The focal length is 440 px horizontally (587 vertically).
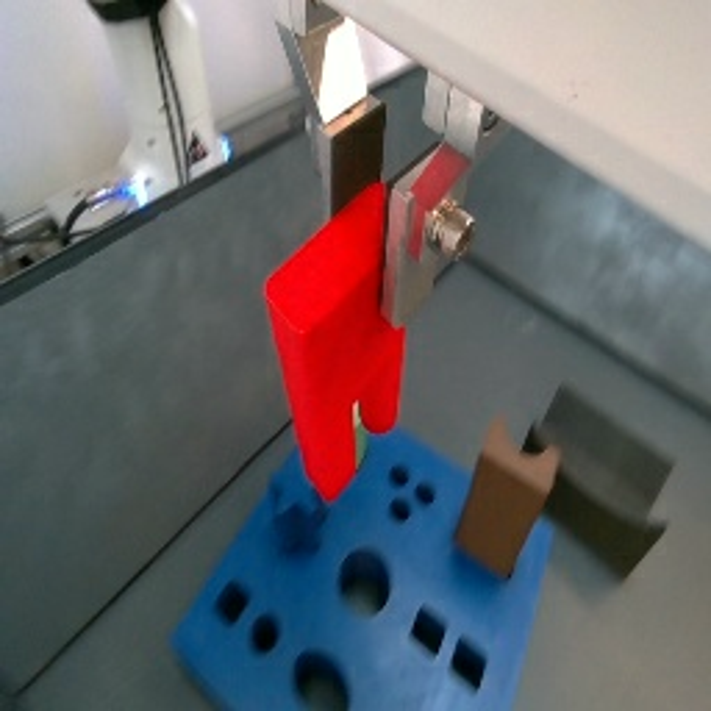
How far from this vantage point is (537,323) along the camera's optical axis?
59.5cm

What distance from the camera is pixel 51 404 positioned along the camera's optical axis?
36.4 cm

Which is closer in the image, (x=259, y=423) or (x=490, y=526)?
(x=490, y=526)

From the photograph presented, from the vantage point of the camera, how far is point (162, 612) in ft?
1.256

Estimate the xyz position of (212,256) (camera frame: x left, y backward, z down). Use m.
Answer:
(0.140, -0.451, -0.079)

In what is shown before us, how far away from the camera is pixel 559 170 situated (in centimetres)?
60.8

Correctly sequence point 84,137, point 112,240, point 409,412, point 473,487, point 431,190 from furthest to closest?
point 84,137
point 409,412
point 112,240
point 473,487
point 431,190

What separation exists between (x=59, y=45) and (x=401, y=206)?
829 mm

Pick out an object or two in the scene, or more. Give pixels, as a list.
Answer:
- thick blue rectangular board (348, 598)

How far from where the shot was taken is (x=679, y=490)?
1.498 feet

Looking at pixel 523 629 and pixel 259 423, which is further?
pixel 259 423

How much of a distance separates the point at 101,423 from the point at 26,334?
8.0 centimetres

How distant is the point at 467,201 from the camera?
0.668 metres

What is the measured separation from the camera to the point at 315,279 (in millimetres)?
129

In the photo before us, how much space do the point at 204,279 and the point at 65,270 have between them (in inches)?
4.77

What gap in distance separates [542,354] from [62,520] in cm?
54.4

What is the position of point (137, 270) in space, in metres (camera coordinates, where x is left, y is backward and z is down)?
(0.198, -0.409, -0.062)

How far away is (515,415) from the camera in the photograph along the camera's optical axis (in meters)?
0.508
